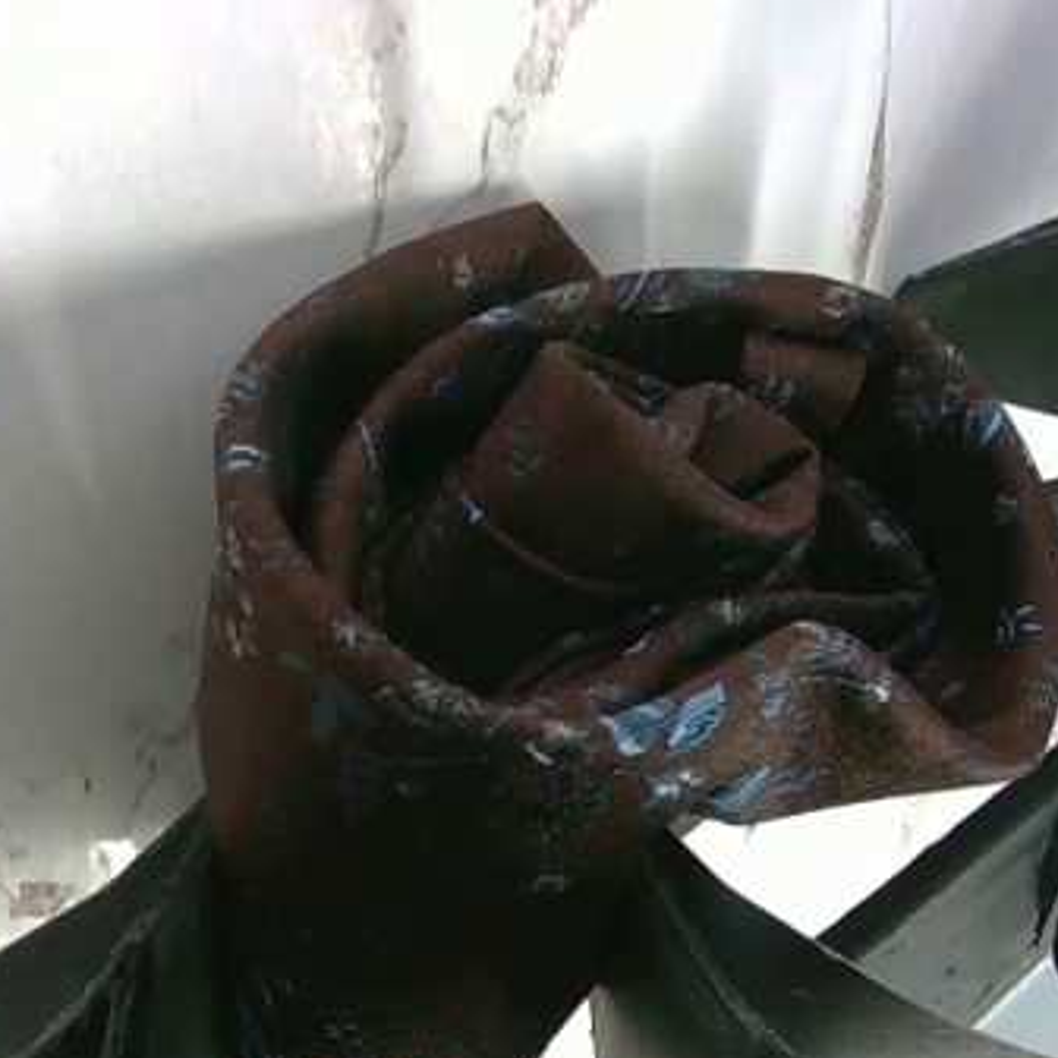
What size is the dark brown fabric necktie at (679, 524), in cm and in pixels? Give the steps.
Actual span ≈ 8.3 cm
Opposite edges: (214, 827), (948, 350)
Apparent span = √((948 − 214)² + (827 − 350)²) = 875 px
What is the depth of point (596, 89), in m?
0.13
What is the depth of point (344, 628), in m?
0.08
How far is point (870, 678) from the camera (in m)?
0.10
